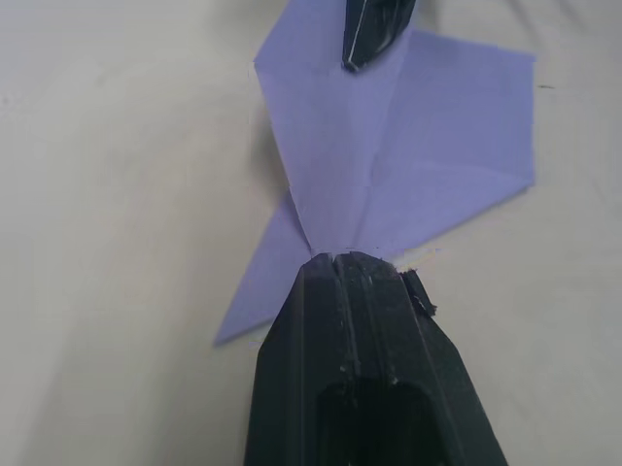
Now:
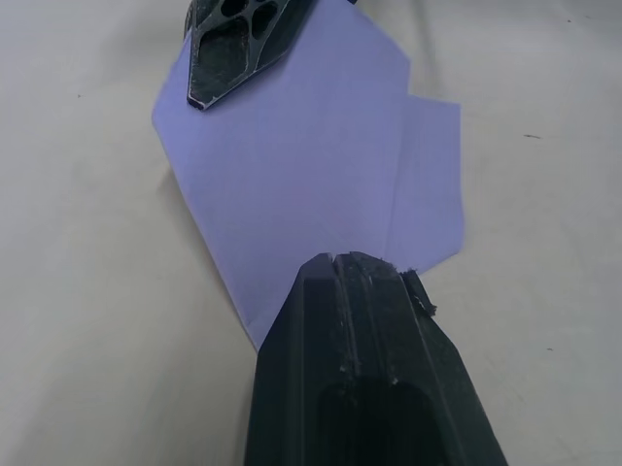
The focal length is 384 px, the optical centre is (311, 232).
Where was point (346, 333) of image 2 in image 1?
on the gripper
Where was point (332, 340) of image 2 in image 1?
on the gripper
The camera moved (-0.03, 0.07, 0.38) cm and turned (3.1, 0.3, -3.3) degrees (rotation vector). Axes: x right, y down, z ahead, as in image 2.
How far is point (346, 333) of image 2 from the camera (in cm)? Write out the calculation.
Same point in image 1: it moves with the camera, so can't triangulate
Depth by eye ≈ 6.1 cm
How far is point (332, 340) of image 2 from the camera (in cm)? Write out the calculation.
Same point in image 1: it moves with the camera, so can't triangulate
Depth by eye ≈ 6.0 cm
